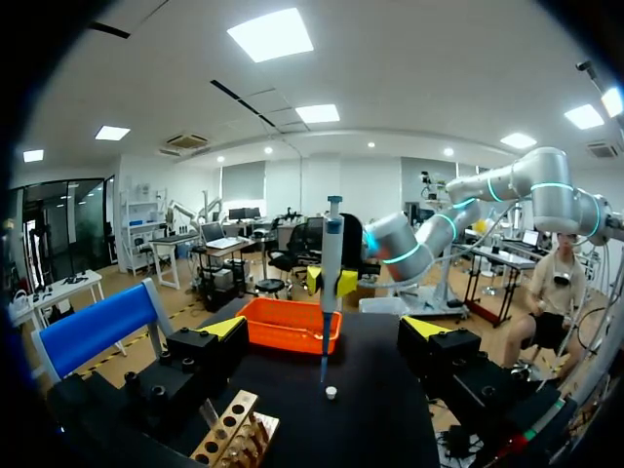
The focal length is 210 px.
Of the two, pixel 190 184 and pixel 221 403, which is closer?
pixel 221 403

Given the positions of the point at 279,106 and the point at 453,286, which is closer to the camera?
the point at 279,106

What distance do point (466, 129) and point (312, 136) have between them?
2.865 meters

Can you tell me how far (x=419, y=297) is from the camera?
7.199 feet

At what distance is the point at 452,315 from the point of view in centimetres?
191.2

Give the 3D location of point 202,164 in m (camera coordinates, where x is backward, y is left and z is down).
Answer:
(-4.840, 3.382, -2.253)

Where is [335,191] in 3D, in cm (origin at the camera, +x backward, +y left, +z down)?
(-511.2, -35.5, -132.0)

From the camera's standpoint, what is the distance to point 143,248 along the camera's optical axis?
301.0cm

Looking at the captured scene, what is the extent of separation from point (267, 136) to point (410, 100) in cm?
276.8

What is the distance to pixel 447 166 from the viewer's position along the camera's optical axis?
4651mm

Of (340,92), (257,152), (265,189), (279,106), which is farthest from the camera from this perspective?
(265,189)

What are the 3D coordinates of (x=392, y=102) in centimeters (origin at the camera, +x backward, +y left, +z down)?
(-223.3, -96.6, -193.2)

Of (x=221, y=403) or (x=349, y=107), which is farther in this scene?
(x=349, y=107)

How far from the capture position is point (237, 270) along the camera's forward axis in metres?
2.750

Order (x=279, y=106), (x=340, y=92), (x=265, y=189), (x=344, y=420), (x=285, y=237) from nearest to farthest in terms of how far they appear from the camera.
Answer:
(x=344, y=420) → (x=340, y=92) → (x=279, y=106) → (x=285, y=237) → (x=265, y=189)

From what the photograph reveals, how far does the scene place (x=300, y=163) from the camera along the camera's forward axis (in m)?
5.243

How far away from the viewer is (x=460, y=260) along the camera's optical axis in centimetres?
403.7

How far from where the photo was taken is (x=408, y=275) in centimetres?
46.2

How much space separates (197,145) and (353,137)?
329.4 centimetres

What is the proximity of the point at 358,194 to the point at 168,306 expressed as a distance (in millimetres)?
4725

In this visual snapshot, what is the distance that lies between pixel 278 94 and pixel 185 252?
13.542ft

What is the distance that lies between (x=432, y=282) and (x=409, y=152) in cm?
315.0

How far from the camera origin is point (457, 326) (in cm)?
169.4
